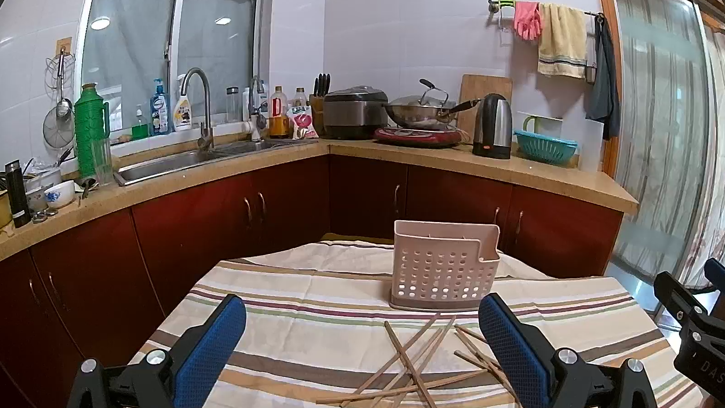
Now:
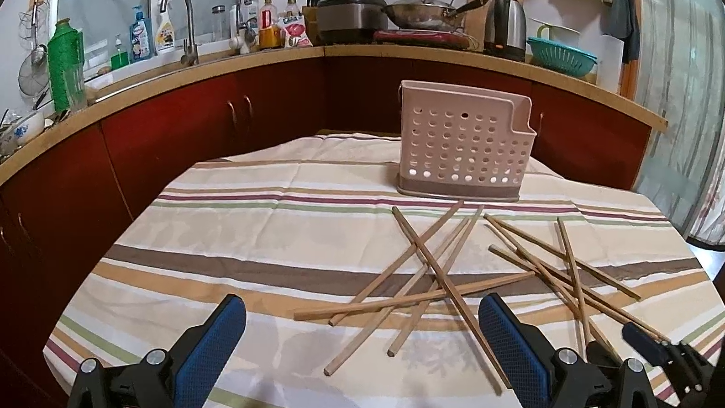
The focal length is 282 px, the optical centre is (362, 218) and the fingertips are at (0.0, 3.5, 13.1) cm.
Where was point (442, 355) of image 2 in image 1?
out of view
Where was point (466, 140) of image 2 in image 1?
[443, 271]
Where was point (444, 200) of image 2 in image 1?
[425, 312]
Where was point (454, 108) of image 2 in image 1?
[433, 249]
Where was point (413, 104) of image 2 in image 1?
[402, 246]
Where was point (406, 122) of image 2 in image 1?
[396, 258]
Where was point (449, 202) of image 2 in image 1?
[428, 314]
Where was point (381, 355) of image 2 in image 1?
out of view
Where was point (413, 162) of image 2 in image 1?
[401, 286]
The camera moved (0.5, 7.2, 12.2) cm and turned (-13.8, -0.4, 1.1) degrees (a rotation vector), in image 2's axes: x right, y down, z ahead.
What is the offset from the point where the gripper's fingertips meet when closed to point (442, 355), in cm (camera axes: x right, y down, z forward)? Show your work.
In image 1: out of view, so can't triangulate
Estimated depth ≈ 19.1 cm
Right of the camera ≈ 6.1 cm
Down from the camera ≈ 10.5 cm
Offset = (right, down, depth) - fingertips = (6.1, 10.5, 19.1) - (0.0, 3.5, 13.1) = (6.1, 7.0, 6.0) cm
Between the fingers? no
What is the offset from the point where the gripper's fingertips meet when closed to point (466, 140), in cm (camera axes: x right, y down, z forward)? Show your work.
In image 1: (443, 271)
Lens distortion: too large to triangulate
Estimated depth ≈ 31.8 cm
Right of the camera ≈ 12.8 cm
Down from the camera ≈ -9.5 cm
Offset = (right, down, depth) - fingertips = (12.8, -9.5, 31.8) - (0.0, 3.5, 13.1) = (12.8, -13.0, 18.7) cm
Between the fingers? no
